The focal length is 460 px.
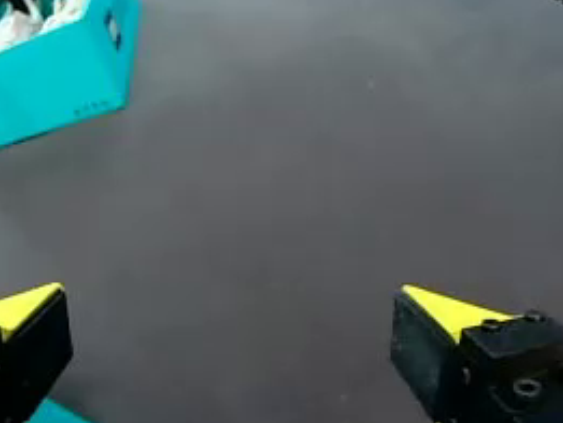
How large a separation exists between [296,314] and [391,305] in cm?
7.1

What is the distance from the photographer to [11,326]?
82 mm

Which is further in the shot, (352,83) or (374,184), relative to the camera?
(352,83)

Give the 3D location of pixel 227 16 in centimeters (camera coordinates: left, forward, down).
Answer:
(8.4, 68.3, -31.2)

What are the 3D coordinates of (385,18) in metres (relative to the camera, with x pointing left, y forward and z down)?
(-0.150, 0.584, -0.262)

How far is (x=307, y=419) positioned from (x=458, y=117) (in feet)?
1.045

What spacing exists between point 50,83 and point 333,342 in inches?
18.01

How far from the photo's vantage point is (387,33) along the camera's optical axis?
0.560 meters

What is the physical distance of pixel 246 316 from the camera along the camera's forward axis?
34.7 centimetres

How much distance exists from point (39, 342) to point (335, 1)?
0.673 meters

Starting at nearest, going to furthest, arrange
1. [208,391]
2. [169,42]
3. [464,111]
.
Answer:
[208,391] → [464,111] → [169,42]

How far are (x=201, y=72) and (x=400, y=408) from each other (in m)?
0.482

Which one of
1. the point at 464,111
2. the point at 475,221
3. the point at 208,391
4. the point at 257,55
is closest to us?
the point at 208,391

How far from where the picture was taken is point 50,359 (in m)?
0.098

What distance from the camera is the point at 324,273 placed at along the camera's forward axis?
0.360 metres

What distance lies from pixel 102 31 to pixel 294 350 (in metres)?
0.461

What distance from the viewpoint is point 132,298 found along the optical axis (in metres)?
0.374

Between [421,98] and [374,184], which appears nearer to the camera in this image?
[374,184]

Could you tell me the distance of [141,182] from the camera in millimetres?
467

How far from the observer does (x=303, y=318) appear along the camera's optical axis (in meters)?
0.338

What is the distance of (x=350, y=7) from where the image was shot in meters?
0.623

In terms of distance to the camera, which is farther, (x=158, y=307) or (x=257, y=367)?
(x=158, y=307)

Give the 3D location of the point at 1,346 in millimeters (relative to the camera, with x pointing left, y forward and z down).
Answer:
(53, 75, 29)
